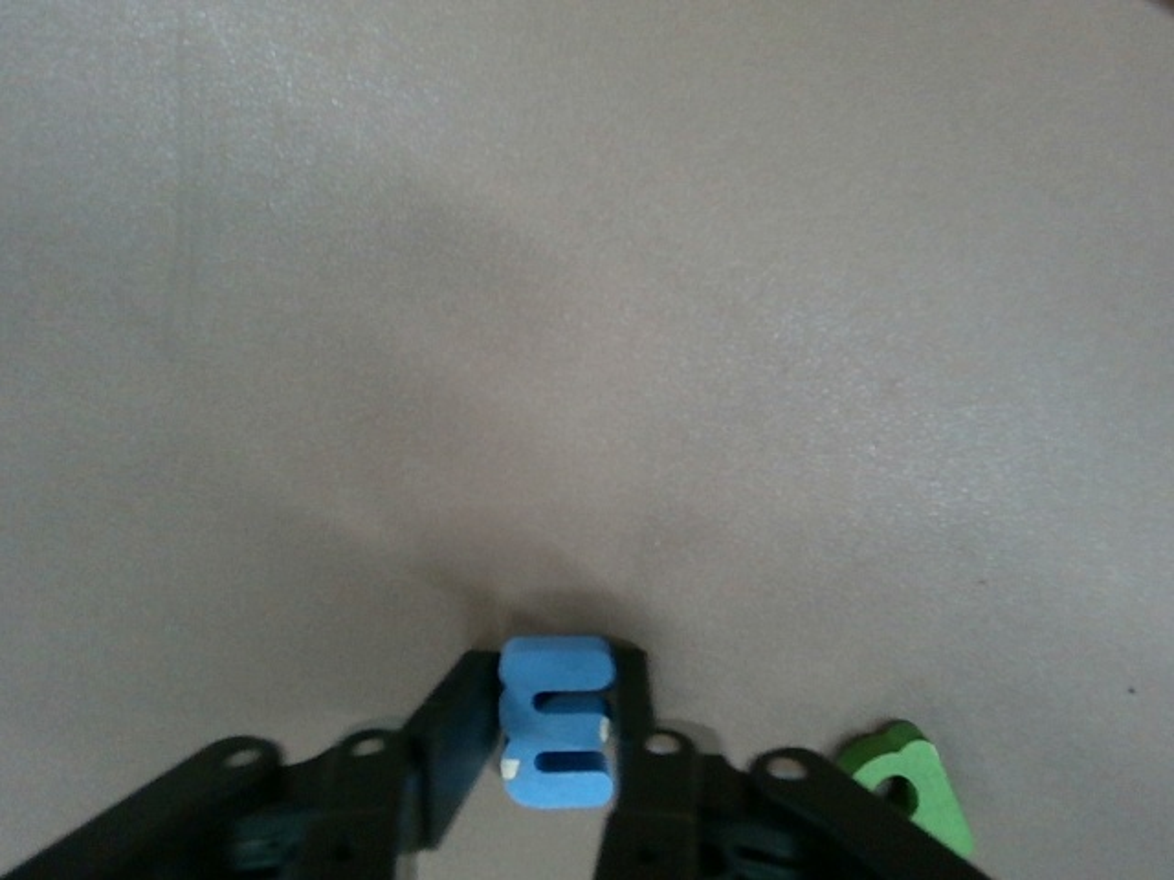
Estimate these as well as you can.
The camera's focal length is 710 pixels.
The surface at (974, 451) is 0.0 inches above the table.
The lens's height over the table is 5.7 inches.
